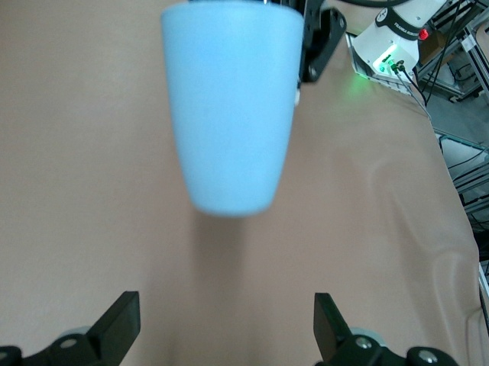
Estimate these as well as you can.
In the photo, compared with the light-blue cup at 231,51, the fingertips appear lower.
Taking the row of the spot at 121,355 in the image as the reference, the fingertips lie above it.
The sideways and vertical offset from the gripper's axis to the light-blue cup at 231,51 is 0.2cm to the right and 14.0cm up.
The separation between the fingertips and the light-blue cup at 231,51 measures 14.1cm.
